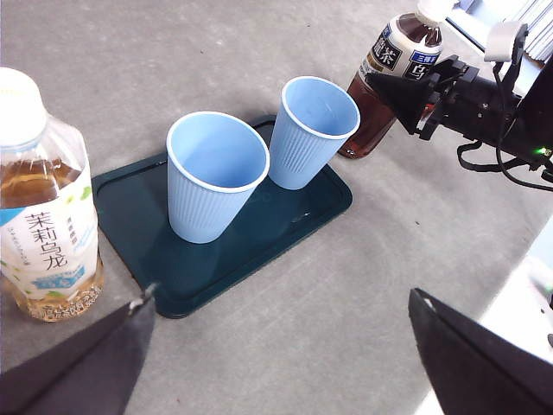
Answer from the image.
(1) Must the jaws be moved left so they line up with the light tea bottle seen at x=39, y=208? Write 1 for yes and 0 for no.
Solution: 1
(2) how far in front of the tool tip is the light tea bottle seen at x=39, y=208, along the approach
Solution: approx. 0.076 m
